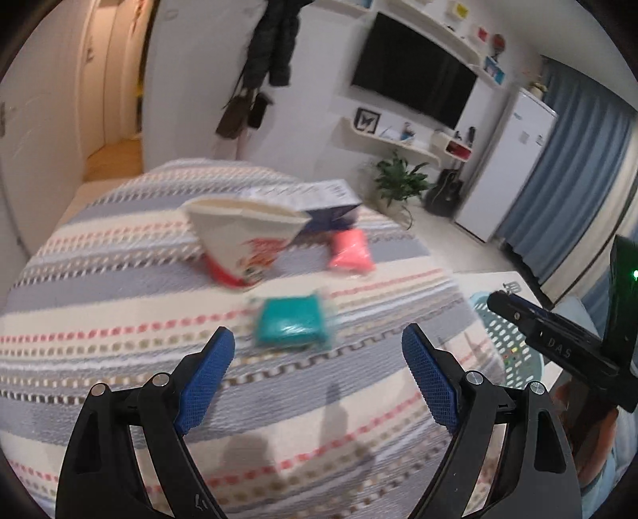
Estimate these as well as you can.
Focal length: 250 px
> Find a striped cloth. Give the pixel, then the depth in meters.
(119,304), 0.152 m
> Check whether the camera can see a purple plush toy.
No
